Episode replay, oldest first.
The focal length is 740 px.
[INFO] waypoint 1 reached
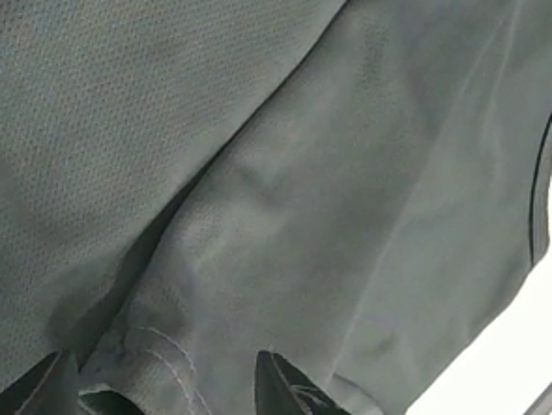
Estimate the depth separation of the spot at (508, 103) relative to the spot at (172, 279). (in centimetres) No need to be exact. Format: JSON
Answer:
{"result_cm": 12}
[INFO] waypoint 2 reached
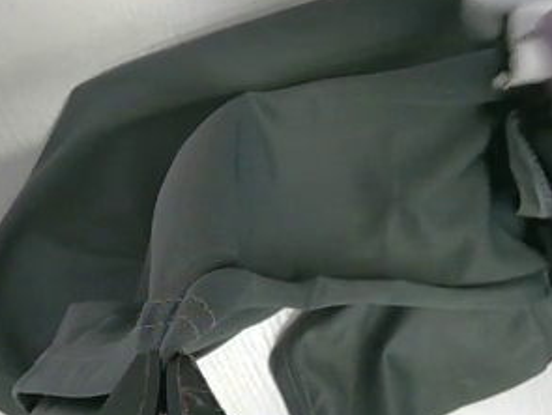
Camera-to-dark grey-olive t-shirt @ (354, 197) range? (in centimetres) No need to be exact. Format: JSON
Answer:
{"result_cm": 35}
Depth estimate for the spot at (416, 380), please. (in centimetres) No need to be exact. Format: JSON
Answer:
{"result_cm": 38}
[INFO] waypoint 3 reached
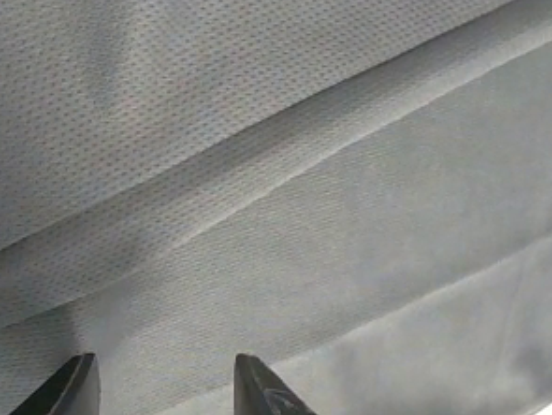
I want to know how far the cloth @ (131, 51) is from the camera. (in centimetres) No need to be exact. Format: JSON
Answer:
{"result_cm": 13}
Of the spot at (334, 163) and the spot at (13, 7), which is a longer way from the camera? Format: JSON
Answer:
{"result": "spot at (334, 163)"}
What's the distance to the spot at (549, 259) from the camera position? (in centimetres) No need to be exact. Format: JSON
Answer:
{"result_cm": 25}
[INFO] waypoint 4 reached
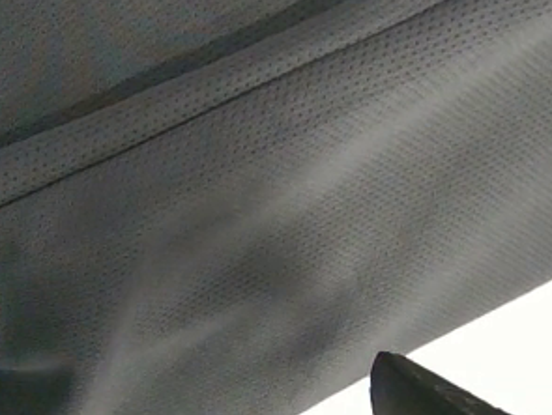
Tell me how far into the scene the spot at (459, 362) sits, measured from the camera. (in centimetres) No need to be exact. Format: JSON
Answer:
{"result_cm": 21}
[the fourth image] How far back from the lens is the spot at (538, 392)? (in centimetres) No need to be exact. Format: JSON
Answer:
{"result_cm": 23}
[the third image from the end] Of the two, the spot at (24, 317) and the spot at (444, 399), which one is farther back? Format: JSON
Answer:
{"result": "spot at (444, 399)"}
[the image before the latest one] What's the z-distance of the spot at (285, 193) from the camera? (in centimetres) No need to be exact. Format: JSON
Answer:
{"result_cm": 17}
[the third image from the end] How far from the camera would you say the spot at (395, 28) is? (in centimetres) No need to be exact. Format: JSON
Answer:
{"result_cm": 36}
